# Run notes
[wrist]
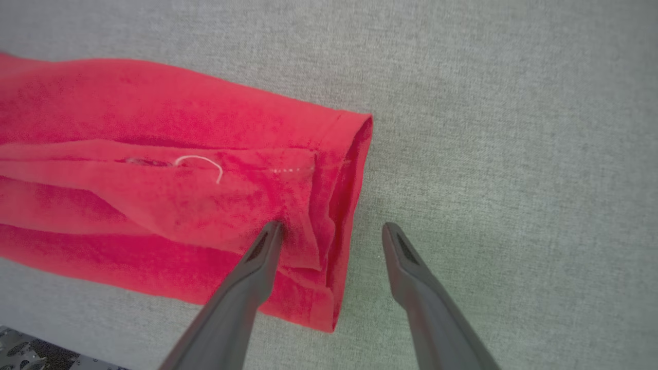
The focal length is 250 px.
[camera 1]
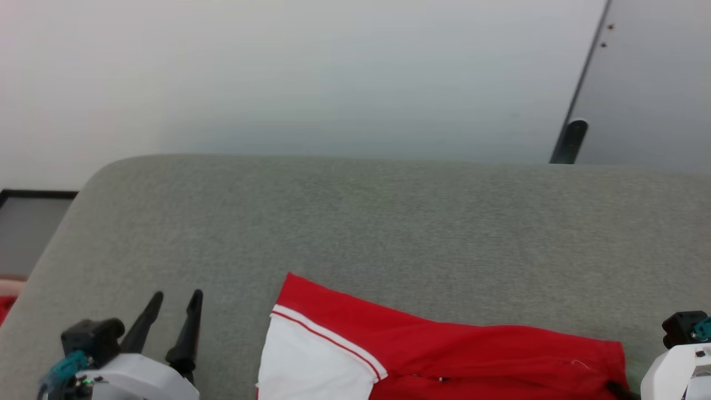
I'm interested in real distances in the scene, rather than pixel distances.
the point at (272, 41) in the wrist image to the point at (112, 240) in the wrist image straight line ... 14 centimeters
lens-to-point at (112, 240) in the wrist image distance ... 13 centimeters
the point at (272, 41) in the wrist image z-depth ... 14 centimeters
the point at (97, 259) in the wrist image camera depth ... 13 centimeters
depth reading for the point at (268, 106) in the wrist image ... 12 centimeters
